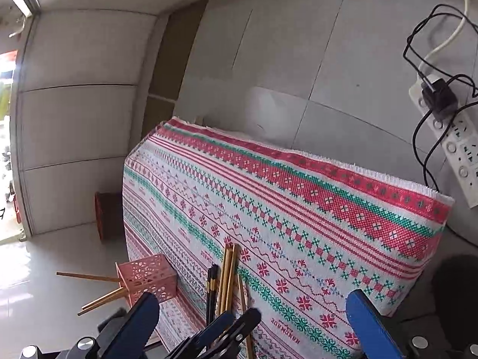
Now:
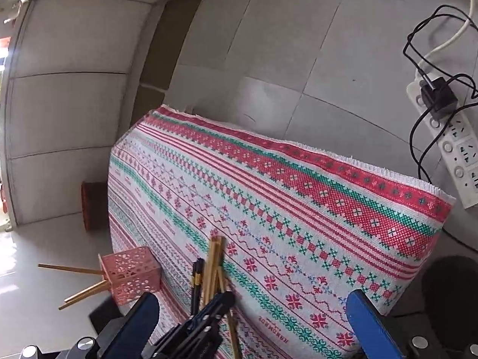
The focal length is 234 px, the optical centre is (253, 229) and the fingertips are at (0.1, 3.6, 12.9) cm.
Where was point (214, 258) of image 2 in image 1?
[229, 265]
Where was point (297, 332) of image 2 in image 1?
[308, 332]
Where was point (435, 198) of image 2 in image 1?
[433, 200]
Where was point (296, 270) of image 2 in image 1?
[305, 273]
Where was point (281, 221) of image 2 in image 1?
[290, 227]
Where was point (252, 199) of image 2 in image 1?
[262, 207]
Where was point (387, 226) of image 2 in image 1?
[388, 229]
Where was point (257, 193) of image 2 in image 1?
[267, 202]
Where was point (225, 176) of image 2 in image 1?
[236, 186]
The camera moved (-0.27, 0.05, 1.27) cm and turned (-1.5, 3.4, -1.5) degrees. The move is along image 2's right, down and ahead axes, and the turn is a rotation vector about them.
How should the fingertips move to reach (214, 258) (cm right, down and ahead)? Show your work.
Same point in image 1: (229, 265)
Lens distortion: small
With the camera's turn undone = (229, 265) rotated by (1.5, -3.4, 1.5) degrees = (214, 258)
Parallax in x = 214 − 214 = 0 px, too small to triangulate
Depth by eye ≈ 26.0 cm
Right of the camera = (x − centre x) × depth ÷ focal length = (214 − 253) × 26.0 ÷ 234 = -4.3 cm
Down from the camera = (y − centre y) × depth ÷ focal length = (258 − 229) × 26.0 ÷ 234 = 3.2 cm
Offset = (right, down, depth) − fingertips = (-4.3, 3.2, 26.0) − (0.1, 3.6, 12.9) = (-4.4, -0.4, 13.1) cm
Would closing now pinch that exact spot? no
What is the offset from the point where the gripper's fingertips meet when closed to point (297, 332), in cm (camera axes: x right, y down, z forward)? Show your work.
Same point in image 1: (308, 332)
Lens distortion: too large to triangulate
Depth by eye ≈ 20.0 cm
Right of the camera ≈ 4.1 cm
Down from the camera ≈ 9.6 cm
Offset = (right, down, depth) − fingertips = (4.1, 9.6, 20.0) − (0.1, 3.6, 12.9) = (4.0, 6.0, 7.1) cm
Would closing now pinch that exact spot? no
